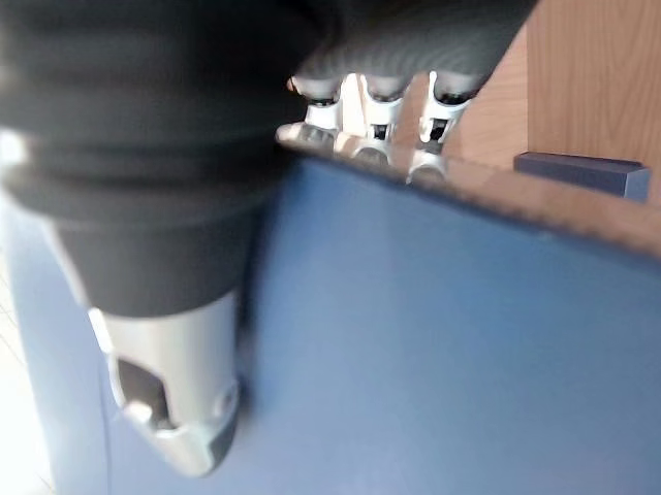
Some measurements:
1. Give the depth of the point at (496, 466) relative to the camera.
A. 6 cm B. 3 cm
A.
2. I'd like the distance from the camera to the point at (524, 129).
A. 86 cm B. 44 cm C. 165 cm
B.
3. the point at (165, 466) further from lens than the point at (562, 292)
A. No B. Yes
B.
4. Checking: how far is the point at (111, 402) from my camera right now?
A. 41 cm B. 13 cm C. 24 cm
B.
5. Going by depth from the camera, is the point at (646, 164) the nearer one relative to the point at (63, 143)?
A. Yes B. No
B.
